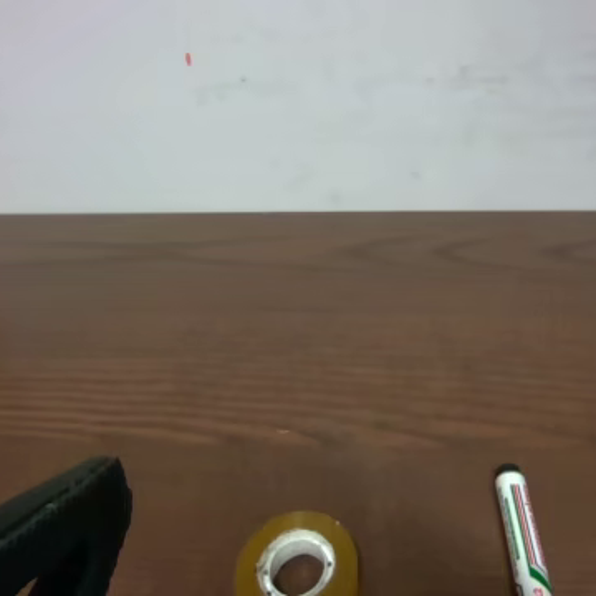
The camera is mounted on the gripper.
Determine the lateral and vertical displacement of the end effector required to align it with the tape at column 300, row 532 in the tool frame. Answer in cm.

left 3.4; down 13.7

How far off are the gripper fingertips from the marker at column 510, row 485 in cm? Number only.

20.3

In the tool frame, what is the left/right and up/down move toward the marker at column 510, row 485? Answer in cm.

right 7.0; down 13.5

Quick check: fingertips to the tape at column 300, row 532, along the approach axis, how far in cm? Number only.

10.7

